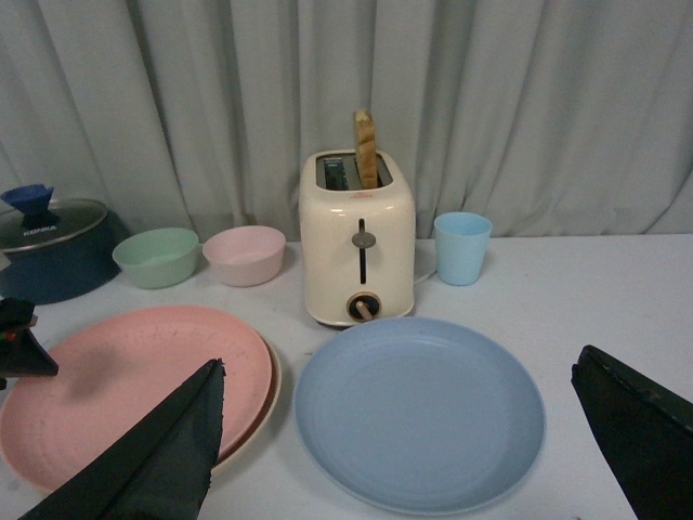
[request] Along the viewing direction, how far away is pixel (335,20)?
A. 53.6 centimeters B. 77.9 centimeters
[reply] A. 53.6 centimeters
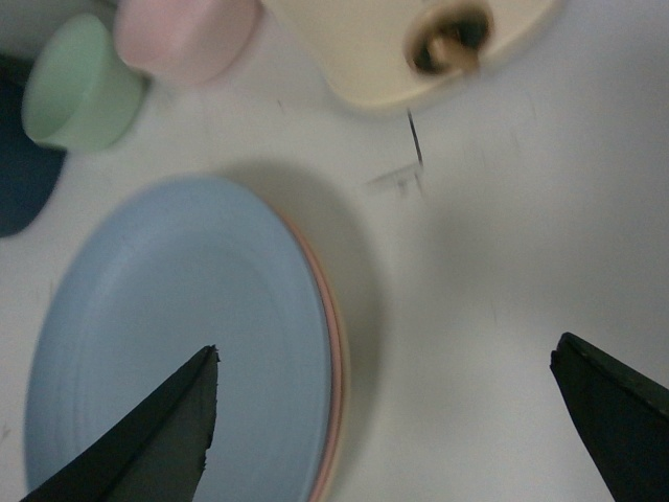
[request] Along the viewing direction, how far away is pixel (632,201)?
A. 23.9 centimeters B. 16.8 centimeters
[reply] B. 16.8 centimeters
